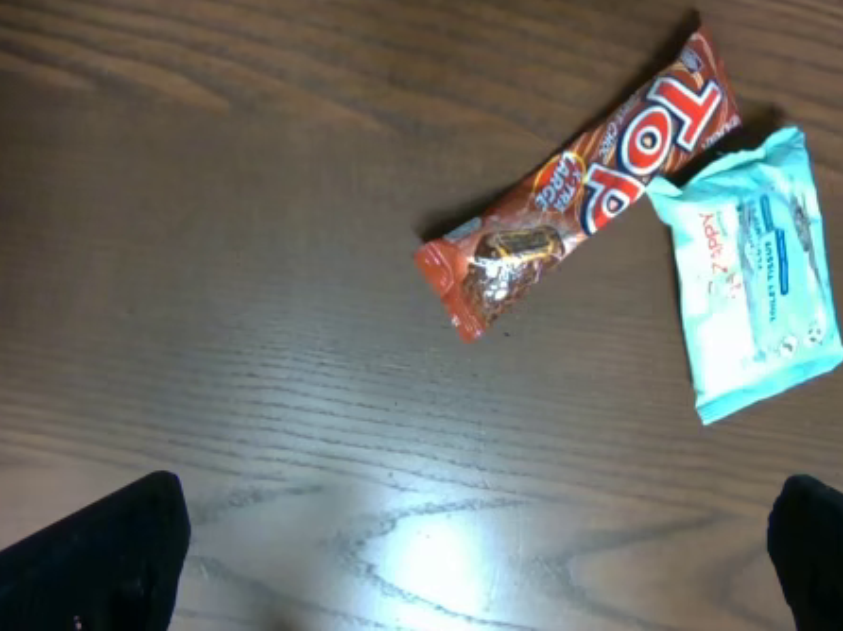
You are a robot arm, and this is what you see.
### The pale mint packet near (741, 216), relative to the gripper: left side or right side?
Right

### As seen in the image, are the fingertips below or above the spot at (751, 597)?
Above

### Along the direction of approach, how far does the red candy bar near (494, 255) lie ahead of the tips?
19.0 cm

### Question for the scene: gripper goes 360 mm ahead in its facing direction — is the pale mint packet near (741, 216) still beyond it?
No

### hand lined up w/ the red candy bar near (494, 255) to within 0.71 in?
No

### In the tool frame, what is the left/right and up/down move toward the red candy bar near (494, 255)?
Right 0.9 cm and down 3.7 cm

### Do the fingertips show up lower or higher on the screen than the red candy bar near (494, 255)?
Lower

